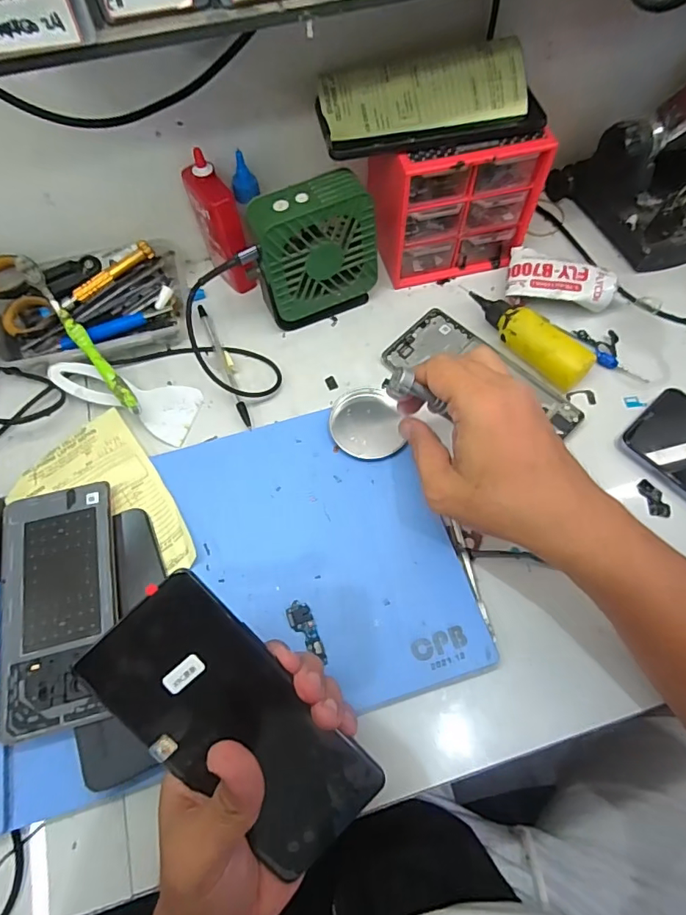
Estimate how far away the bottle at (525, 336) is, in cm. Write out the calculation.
Edges: (469, 292), (585, 377)
True size across the line of sight ≈ 12.3 cm
Size in pixels = sqrt((585 - 469)^2 + (377 - 292)^2) = 144 px
Focal length ≈ 490 px
Depth = focal length * true size / size in pixels = 490 * 12.3 / 144 = 41.9 cm
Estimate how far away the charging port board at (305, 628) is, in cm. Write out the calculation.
Edges: (298, 601), (323, 663)
True size across the line of sight ≈ 4.5 cm
Size in pixels = sqrt((323 - 298)^2 + (663 - 601)^2) = 67 px
Depth = focal length * true size / size in pixels = 490 * 4.5 / 67 = 32.9 cm
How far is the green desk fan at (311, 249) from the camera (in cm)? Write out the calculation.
Edges: (296, 183), (340, 313)
True size across the line of sight ≈ 11.6 cm
Size in pixels = sqrt((340 - 296)^2 + (313 - 183)^2) = 137 px
Depth = focal length * true size / size in pixels = 490 * 11.6 / 137 = 41.5 cm
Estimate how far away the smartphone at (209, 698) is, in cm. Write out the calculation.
Edges: (125, 615), (342, 832)
True size across the line of sight ≈ 15.9 cm
Size in pixels = sqrt((342 - 125)^2 + (832 - 615)^2) = 307 px
Depth = focal length * true size / size in pixels = 490 * 15.9 / 307 = 25.4 cm
